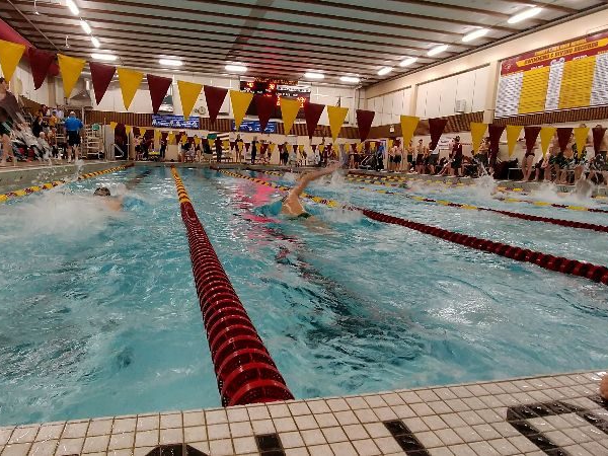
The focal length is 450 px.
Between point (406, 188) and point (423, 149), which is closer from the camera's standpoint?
point (406, 188)

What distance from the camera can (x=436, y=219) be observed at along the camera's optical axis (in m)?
6.59

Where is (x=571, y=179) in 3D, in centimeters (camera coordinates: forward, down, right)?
(1284, -127, 696)

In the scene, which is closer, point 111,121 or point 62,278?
point 62,278

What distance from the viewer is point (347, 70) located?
2030 cm

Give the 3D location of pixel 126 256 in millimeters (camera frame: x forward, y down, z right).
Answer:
(3552, 236, -1456)

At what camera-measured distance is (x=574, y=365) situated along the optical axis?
2160 millimetres

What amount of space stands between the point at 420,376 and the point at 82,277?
7.34 ft

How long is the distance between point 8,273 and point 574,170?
1340 cm

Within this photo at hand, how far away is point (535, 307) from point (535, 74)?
14.5 meters

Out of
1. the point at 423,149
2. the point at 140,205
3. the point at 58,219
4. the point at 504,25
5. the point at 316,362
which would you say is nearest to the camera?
the point at 316,362

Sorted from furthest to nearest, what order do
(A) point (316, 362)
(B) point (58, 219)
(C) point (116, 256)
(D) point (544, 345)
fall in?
(B) point (58, 219) → (C) point (116, 256) → (D) point (544, 345) → (A) point (316, 362)

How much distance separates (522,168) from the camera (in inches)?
575

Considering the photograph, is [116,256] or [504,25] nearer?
[116,256]

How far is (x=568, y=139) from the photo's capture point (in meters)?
12.3

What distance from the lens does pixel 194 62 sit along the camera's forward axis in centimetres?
1888

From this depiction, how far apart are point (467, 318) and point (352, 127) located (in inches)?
926

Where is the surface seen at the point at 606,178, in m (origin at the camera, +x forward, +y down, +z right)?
(12.17, -1.22, 7.42)

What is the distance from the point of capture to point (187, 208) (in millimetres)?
5862

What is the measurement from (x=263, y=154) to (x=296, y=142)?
2.03 metres

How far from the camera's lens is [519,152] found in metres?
15.7

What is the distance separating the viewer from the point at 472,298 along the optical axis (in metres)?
3.03

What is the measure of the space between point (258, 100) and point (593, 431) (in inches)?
333
